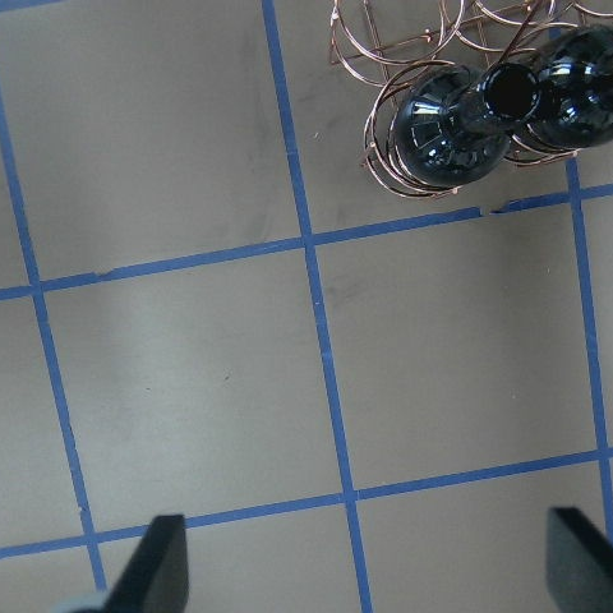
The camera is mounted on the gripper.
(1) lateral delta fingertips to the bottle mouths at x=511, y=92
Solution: 7.3 cm to the right, approximately.
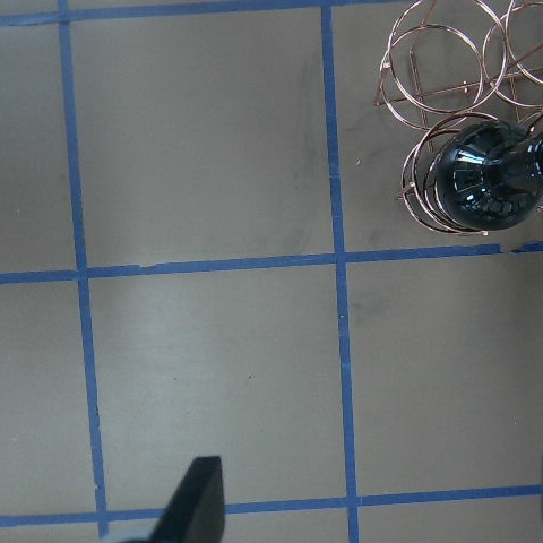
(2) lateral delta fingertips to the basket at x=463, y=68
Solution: 10.3 cm to the right, approximately.
